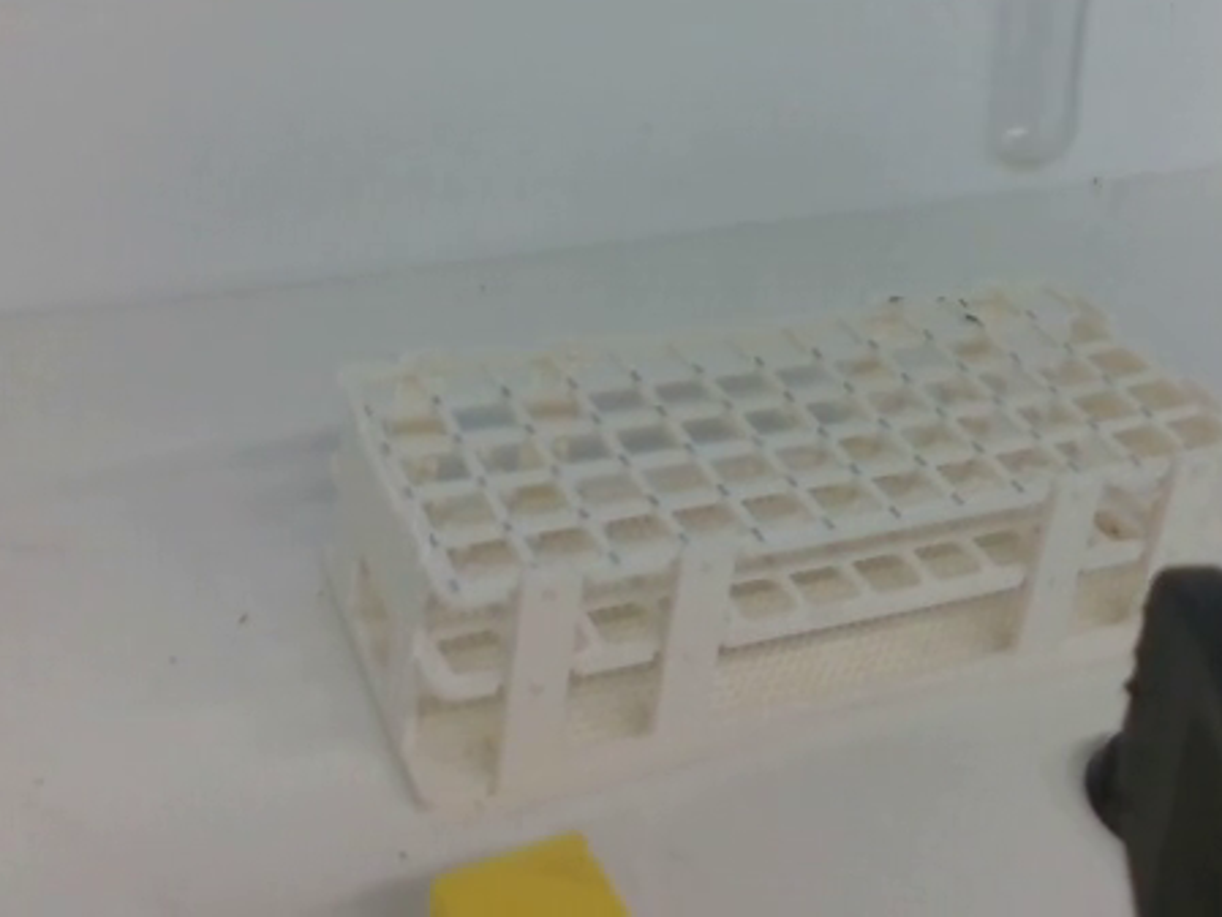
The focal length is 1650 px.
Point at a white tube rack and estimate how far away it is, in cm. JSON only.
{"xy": [632, 591], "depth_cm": 40.5}
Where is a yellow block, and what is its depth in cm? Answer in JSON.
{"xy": [553, 877], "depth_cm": 36.9}
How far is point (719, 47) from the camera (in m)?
0.646
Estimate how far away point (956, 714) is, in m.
0.449
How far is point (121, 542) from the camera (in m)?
0.488
